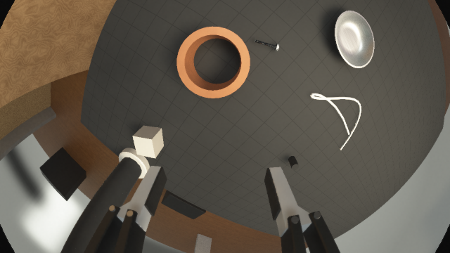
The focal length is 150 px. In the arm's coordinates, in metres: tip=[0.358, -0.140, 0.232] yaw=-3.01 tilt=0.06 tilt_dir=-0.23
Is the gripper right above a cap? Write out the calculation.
Cap: at (293, 162)
Spot straight below the gripper: (226, 104)
Offset right in the image ≈ 0.137 m
Offset up in the image ≈ -0.112 m
Image right, in the arm's axes = (cos(yaw), sin(yaw)) = (cos(-3.01), sin(-3.01)) = (-0.991, -0.131)
Image up, in the arm's axes = (-sin(yaw), cos(yaw)) = (0.131, -0.991)
Move = offset right · image right + offset up · image up = 0.137 · (-0.991, -0.131) + (-0.112) · (0.131, -0.991) = (-0.150, 0.093) m
Target = tip + move = (0.358, -0.140) + (-0.150, 0.093) = (0.208, -0.047) m
Distance to move = √((-0.150)² + 0.093²) = 0.176 m
Lined up (within 0.02 m)? 0.176 ≥ 0.02, so no
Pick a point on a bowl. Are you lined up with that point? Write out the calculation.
Bowl: at (354, 39)
Spot straight below the gripper: (226, 104)
Offset right in the image ≈ 0.238 m
Offset up in the image ≈ 0.146 m
Image right, in the arm's axes = (cos(yaw), sin(yaw)) = (cos(-3.01), sin(-3.01)) = (-0.991, -0.131)
Image up, in the arm's axes = (-sin(yaw), cos(yaw)) = (0.131, -0.991)
Move = offset right · image right + offset up · image up = 0.238 · (-0.991, -0.131) + 0.146 · (0.131, -0.991) = (-0.217, -0.176) m
Target = tip + move = (0.358, -0.140) + (-0.217, -0.176) = (0.141, -0.316) m
Distance to move = √((-0.217)² + (-0.176)²) = 0.279 m
Lined up (within 0.02 m)? 0.279 ≥ 0.02, so no
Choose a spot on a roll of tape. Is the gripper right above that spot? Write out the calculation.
Roll of tape: at (191, 72)
Spot straight below the gripper: (226, 104)
Offset right in the image ≈ -0.051 m
Offset up in the image ≈ 0.060 m
Image right, in the arm's axes = (cos(yaw), sin(yaw)) = (cos(-3.01), sin(-3.01)) = (-0.991, -0.131)
Image up, in the arm's axes = (-sin(yaw), cos(yaw)) = (0.131, -0.991)
Move = offset right · image right + offset up · image up = -0.051 · (-0.991, -0.131) + 0.060 · (0.131, -0.991) = (0.058, -0.053) m
Target = tip + move = (0.358, -0.140) + (0.058, -0.053) = (0.416, -0.193) m
Distance to move = √(0.058² + (-0.053)²) = 0.079 m
Lined up (within 0.02 m)? 0.079 ≥ 0.02, so no
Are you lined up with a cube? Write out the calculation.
Cube: at (148, 141)
Spot straight below the gripper: (226, 104)
Offset right in the image ≈ -0.141 m
Offset up in the image ≈ -0.055 m
Image right, in the arm's axes = (cos(yaw), sin(yaw)) = (cos(-3.01), sin(-3.01)) = (-0.991, -0.131)
Image up, in the arm's axes = (-sin(yaw), cos(yaw)) = (0.131, -0.991)
Move = offset right · image right + offset up · image up = -0.141 · (-0.991, -0.131) + (-0.055) · (0.131, -0.991) = (0.133, 0.073) m
Target = tip + move = (0.358, -0.140) + (0.133, 0.073) = (0.491, -0.067) m
Distance to move = √(0.133² + 0.073²) = 0.152 m
Lined up (within 0.02 m)? 0.152 ≥ 0.02, so no
